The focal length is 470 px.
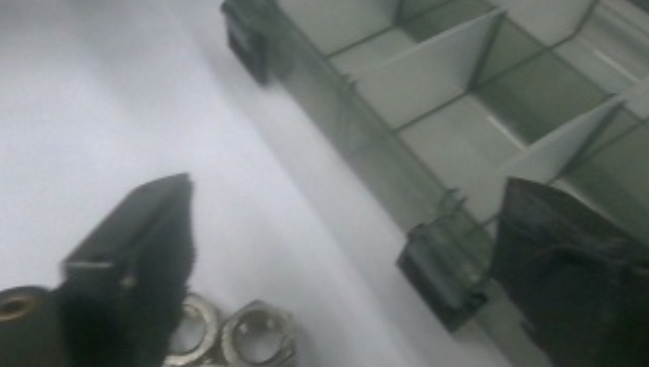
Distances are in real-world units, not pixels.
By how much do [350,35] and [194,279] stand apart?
4.74 inches

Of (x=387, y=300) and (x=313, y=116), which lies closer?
(x=387, y=300)

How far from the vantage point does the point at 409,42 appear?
0.21 metres

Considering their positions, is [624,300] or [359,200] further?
[359,200]

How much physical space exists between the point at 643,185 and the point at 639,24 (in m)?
0.09

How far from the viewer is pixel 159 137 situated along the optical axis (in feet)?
0.61

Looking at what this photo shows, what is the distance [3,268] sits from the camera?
157mm

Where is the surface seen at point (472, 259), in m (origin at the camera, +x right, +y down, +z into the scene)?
(0.037, 0.019, 0.120)

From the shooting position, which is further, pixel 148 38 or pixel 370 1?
pixel 148 38

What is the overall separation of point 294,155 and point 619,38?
5.89 inches

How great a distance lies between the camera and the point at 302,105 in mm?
188

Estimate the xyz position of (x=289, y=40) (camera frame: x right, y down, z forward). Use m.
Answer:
(-0.012, -0.049, 0.161)

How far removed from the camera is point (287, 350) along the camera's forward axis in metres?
0.14

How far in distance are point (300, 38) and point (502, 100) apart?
84 mm

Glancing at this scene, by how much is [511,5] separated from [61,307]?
165 mm

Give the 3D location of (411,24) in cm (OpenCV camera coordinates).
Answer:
(3.8, -6.9, 20.9)

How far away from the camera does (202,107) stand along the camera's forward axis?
194mm

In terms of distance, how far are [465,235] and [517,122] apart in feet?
0.27

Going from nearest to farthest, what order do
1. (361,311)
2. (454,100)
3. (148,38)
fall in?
(361,311) → (454,100) → (148,38)

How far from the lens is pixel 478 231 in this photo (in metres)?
0.12

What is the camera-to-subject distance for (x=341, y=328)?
14.7 cm

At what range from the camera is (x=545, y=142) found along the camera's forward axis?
0.13 meters

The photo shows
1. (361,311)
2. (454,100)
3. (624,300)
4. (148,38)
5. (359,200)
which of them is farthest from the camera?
(148,38)
